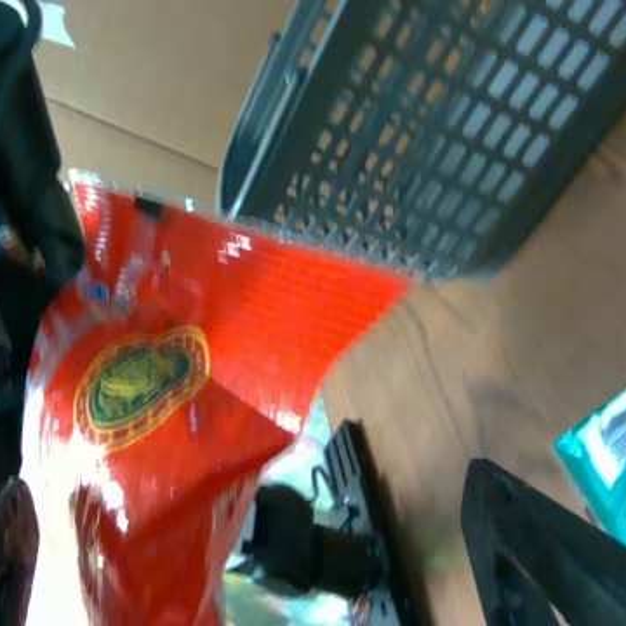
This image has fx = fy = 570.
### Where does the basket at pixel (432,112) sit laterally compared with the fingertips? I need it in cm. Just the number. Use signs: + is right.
+16.0

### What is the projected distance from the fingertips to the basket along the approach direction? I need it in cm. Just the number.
41.9

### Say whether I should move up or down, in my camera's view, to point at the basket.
up

